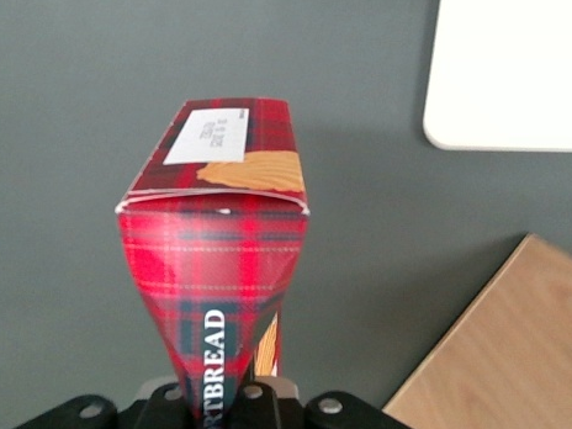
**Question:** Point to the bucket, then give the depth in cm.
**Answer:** Not visible

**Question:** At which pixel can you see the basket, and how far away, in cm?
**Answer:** Not in the image

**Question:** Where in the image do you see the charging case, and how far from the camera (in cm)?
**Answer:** Not in view

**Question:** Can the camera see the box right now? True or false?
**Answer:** True

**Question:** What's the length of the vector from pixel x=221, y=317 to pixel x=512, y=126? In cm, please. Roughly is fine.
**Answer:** 54

